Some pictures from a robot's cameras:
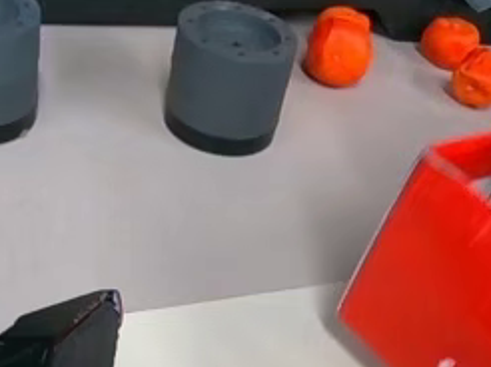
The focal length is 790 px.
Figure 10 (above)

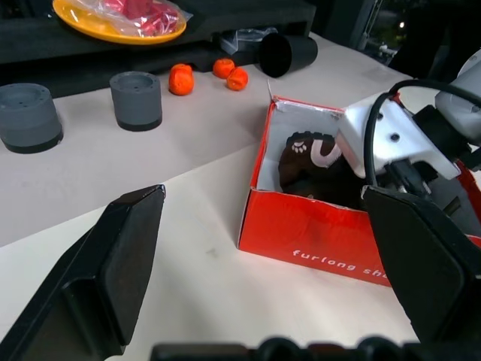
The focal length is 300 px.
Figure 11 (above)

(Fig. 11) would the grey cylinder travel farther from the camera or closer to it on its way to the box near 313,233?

closer

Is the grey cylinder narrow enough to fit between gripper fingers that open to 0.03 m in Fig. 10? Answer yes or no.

no

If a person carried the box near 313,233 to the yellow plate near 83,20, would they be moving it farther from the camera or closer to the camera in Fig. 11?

farther

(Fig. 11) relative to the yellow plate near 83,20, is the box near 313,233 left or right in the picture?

right

